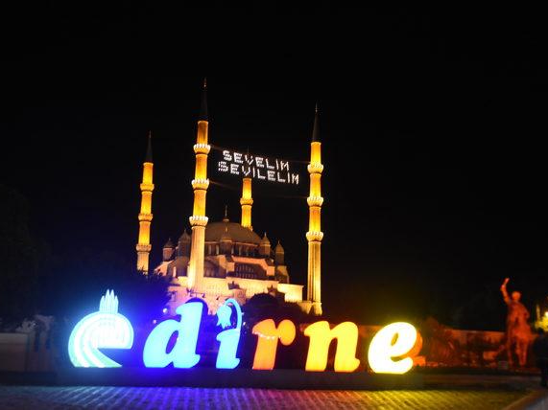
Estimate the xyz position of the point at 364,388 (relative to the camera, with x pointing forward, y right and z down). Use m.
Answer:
(14.12, 1.84, 3.76)

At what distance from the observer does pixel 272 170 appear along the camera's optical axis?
4835 cm

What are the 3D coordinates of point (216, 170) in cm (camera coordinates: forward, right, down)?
(4644, -386, -228)

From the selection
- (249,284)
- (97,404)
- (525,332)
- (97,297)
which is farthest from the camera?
(249,284)

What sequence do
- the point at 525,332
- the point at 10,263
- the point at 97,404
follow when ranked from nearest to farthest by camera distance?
the point at 97,404 → the point at 10,263 → the point at 525,332

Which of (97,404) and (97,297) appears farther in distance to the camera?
(97,297)

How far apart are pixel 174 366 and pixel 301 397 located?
3.02m

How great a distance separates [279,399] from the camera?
11742mm

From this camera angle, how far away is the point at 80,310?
30847 mm

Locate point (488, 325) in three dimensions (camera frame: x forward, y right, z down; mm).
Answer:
(44148, 13777, 7720)

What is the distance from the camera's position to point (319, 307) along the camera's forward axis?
51675 mm

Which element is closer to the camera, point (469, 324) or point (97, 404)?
point (97, 404)

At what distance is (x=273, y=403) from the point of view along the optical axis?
438 inches

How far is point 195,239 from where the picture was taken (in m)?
48.7

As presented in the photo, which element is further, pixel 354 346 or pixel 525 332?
pixel 525 332

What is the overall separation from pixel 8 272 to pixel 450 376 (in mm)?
12235

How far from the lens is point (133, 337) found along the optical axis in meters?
14.4

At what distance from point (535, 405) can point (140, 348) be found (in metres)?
7.82

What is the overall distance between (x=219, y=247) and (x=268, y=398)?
150ft

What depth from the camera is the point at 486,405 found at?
11.3 meters

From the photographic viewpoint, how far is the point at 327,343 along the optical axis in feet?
48.1

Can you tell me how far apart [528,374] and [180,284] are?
35.6 m

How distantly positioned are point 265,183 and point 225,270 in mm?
11474
